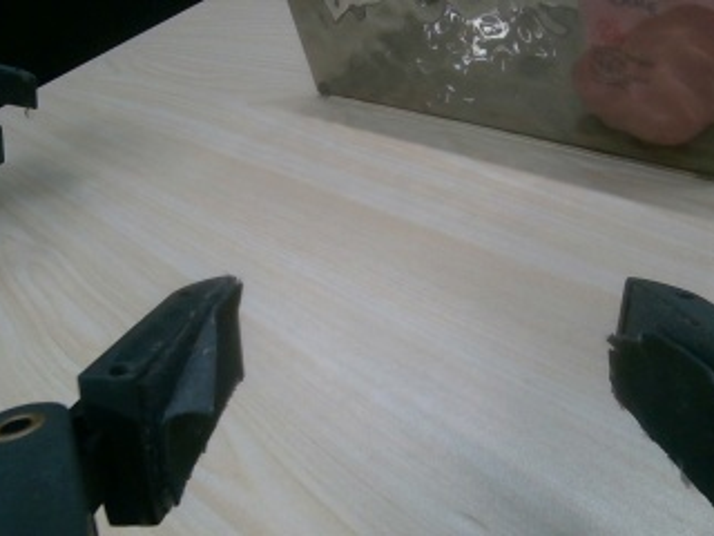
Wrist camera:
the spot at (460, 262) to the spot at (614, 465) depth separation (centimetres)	6.8
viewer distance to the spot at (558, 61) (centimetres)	20.7
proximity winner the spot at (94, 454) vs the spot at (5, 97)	spot at (94, 454)
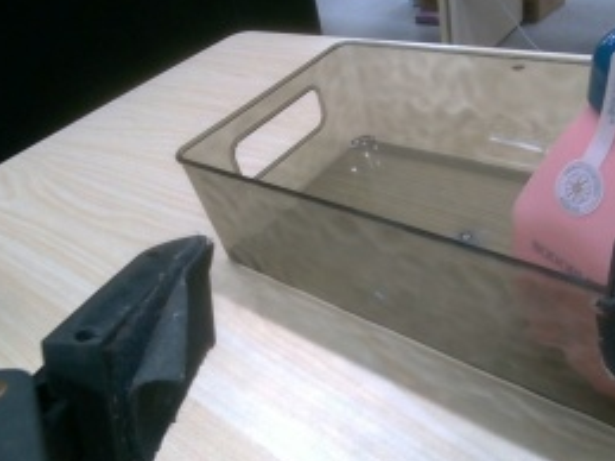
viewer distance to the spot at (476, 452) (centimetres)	19.8
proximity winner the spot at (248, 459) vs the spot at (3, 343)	spot at (248, 459)
